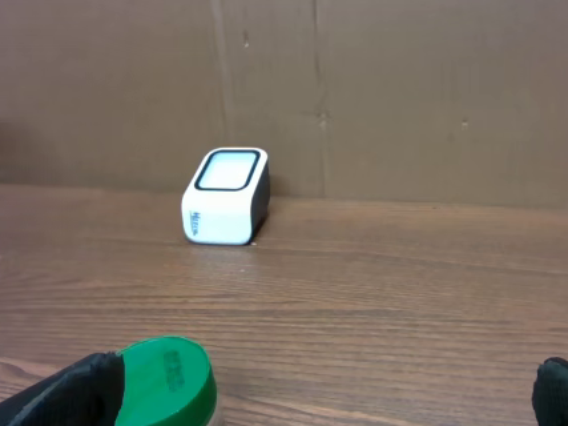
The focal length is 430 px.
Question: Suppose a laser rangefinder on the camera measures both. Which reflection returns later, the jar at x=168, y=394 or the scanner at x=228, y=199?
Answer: the scanner

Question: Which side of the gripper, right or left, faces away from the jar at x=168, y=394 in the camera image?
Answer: right

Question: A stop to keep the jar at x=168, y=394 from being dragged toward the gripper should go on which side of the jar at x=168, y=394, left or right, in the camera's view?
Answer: right

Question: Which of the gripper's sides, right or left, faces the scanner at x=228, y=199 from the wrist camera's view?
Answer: left

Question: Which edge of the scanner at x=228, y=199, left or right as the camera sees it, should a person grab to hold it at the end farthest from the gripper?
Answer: left

